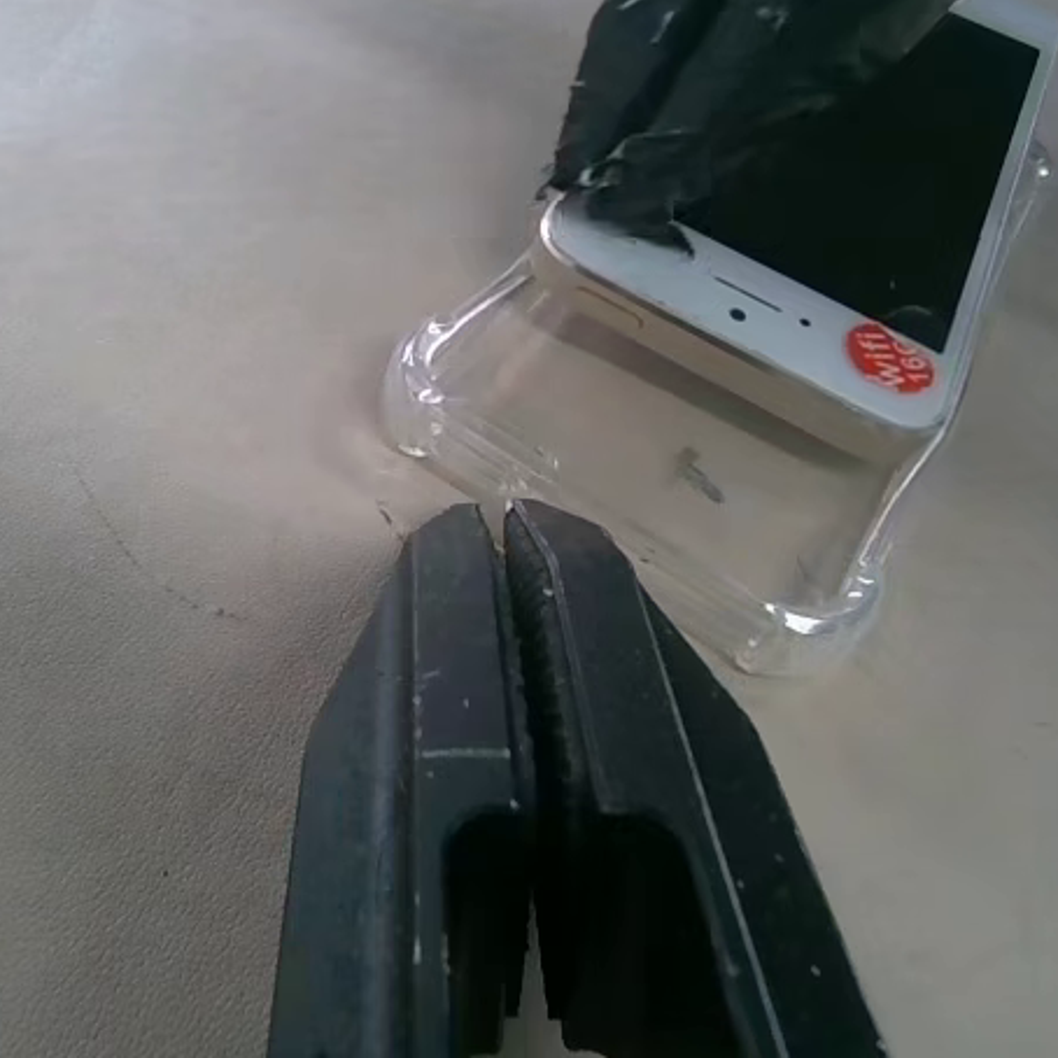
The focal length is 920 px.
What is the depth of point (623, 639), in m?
0.069
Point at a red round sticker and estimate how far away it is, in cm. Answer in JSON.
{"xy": [891, 364], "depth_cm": 10.7}
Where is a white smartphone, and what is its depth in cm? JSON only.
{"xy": [823, 299], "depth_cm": 11.2}
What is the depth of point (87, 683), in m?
0.092
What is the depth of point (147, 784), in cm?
8.7
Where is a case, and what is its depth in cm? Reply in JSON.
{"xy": [763, 532], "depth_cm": 11.3}
